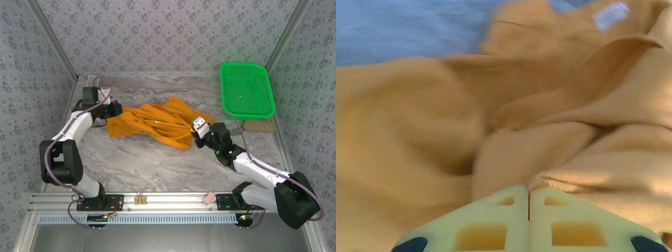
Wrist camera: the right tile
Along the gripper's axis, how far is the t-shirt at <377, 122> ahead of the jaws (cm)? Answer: 8.8 cm
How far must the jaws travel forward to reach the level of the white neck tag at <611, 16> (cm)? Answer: 24.0 cm
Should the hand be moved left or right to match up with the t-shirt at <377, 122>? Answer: left
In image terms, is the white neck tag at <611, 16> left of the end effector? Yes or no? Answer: no
